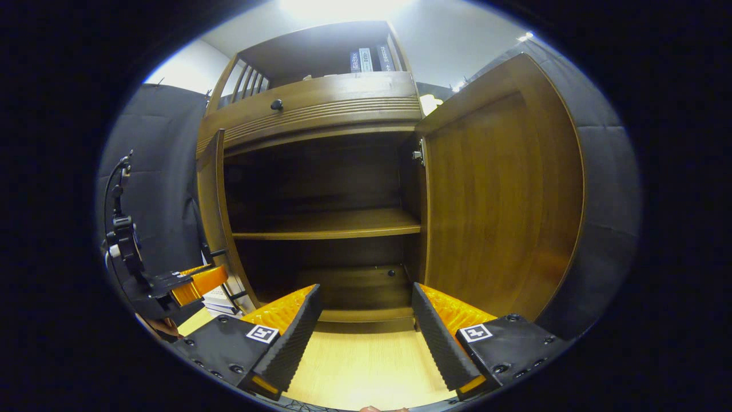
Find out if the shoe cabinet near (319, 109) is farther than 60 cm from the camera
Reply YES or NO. NO.
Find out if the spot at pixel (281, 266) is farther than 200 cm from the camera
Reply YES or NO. NO.
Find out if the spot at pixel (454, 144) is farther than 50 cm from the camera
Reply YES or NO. NO.
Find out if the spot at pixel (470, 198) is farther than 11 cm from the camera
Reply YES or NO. YES.
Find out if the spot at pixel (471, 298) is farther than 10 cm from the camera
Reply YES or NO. YES.
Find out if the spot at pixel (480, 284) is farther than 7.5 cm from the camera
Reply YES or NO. YES.
